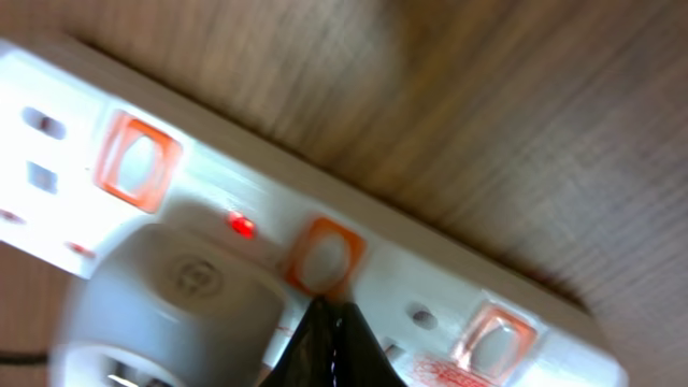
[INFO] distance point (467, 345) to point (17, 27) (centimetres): 16.0
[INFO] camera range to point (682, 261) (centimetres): 10.0
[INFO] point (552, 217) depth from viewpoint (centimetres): 10.1
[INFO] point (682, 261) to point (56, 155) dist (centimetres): 17.5
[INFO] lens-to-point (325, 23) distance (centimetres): 8.7
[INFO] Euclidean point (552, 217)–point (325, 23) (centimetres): 8.3
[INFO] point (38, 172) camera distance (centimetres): 9.4
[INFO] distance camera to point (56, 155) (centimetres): 8.9
